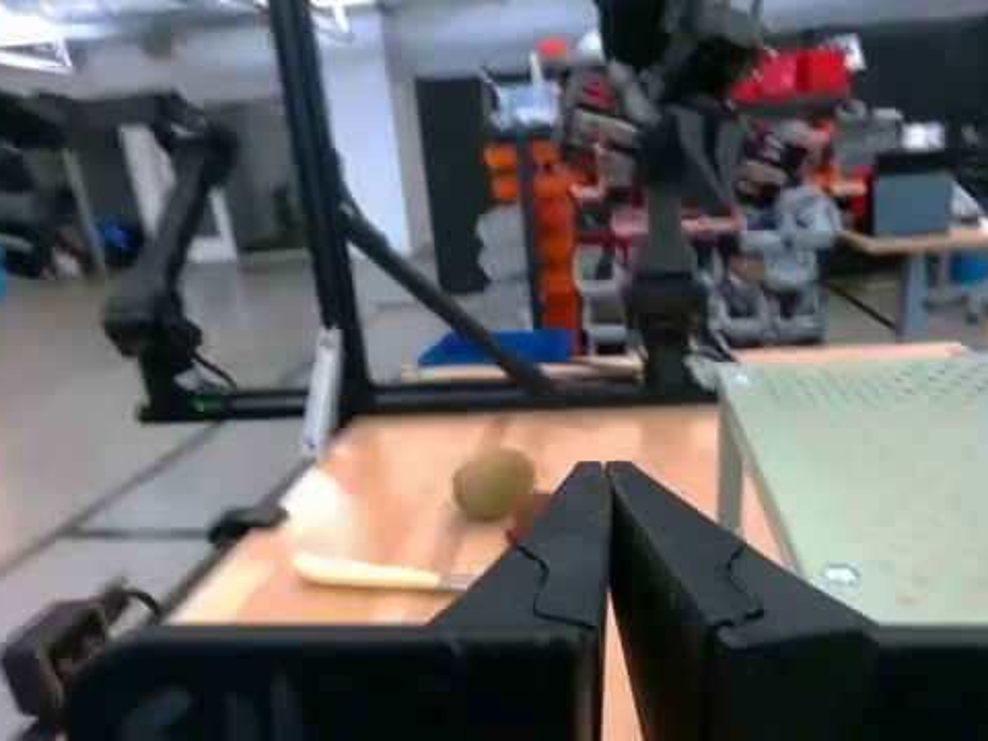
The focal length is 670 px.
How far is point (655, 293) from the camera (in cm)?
69.8
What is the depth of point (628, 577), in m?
0.084
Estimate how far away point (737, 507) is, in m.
0.399
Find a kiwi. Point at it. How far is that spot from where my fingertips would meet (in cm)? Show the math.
Where the fingertips would meet: at (600, 486), depth ≈ 10.9 cm
Kiwi: at (495, 480), depth ≈ 52.6 cm
Ahead = object depth - fingertip depth = 52.6 - 10.9 = 41.7 cm
Right of the fingertips ≈ -4.3 cm
Down from the fingertips ≈ 6.7 cm
Distance = sqrt(ahead^2 + right^2 + down^2) = sqrt(41.7^2 + (-4.3)^2 + 6.7^2) = 42.5 cm
